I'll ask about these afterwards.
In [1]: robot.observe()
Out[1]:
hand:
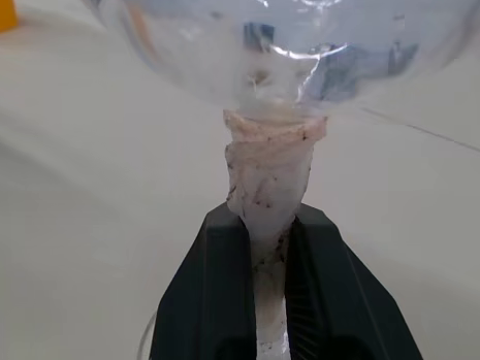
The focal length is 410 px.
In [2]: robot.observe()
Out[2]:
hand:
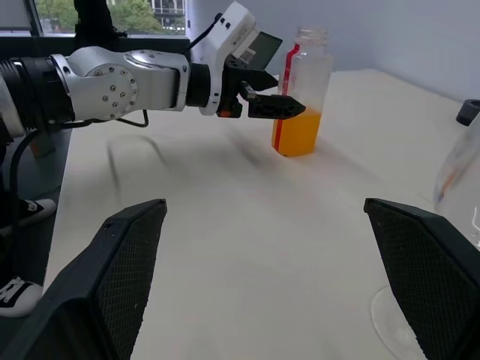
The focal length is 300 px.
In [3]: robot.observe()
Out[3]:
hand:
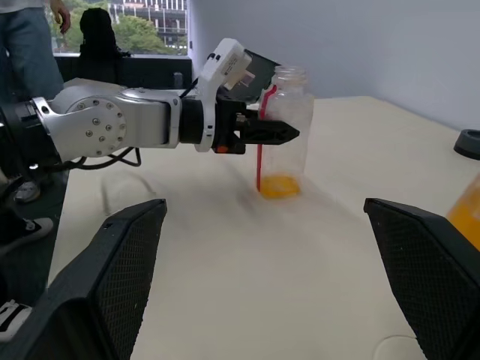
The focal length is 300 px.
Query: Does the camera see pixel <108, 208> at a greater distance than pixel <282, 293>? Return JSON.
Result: {"answer": true}
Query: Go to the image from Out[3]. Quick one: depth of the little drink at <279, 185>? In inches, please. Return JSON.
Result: {"answer_in": 16.0}
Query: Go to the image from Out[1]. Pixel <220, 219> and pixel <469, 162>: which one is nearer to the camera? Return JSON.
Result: {"answer": "pixel <220, 219>"}
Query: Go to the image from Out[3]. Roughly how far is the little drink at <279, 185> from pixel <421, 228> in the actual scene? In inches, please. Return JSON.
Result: {"answer_in": 13.0}
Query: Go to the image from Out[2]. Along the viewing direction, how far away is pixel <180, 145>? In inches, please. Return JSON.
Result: {"answer_in": 16.9}
